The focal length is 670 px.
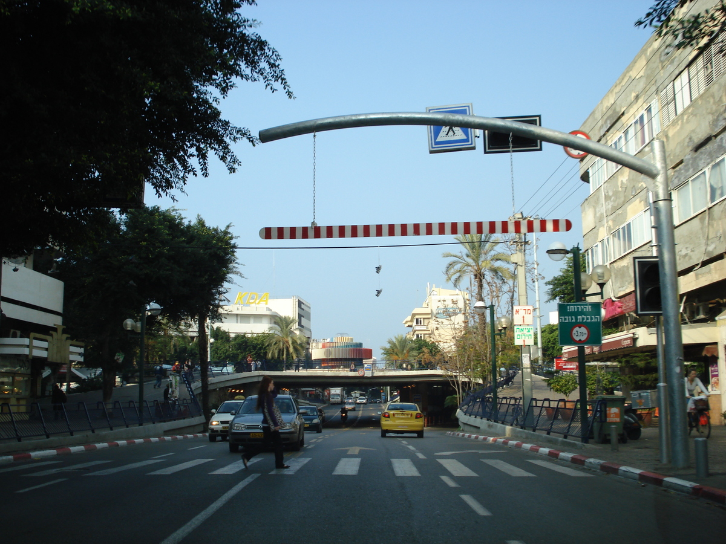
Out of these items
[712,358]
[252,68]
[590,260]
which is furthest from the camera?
[590,260]

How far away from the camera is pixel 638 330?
1106 inches

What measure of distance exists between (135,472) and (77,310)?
1313 inches

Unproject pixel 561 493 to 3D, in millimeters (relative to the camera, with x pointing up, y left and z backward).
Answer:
(-3285, -2944, -9867)

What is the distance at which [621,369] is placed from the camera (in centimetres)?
3578

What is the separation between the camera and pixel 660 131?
2603 centimetres

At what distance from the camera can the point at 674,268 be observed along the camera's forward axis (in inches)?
475

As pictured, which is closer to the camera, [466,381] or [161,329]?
[161,329]

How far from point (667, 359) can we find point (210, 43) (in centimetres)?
1016

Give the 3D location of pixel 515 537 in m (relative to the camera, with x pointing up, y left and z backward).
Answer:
(-2.70, -1.55, -6.77)

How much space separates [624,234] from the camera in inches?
1182

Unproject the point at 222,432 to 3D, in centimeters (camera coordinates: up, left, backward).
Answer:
(-612, 536, -2538)

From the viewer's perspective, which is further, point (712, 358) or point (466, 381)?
point (466, 381)

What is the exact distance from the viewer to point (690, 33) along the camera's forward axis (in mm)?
10578

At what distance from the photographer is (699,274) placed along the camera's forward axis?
22.9 meters

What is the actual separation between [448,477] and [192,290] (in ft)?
91.7

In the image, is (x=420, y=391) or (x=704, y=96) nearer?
(x=704, y=96)

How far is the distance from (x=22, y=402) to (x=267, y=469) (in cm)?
2575

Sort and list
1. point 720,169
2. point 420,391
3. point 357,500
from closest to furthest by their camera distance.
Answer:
point 357,500, point 720,169, point 420,391

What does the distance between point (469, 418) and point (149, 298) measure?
62.0 feet

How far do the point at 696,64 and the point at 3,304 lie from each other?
31142mm

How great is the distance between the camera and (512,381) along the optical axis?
165 ft

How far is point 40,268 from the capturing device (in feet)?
149
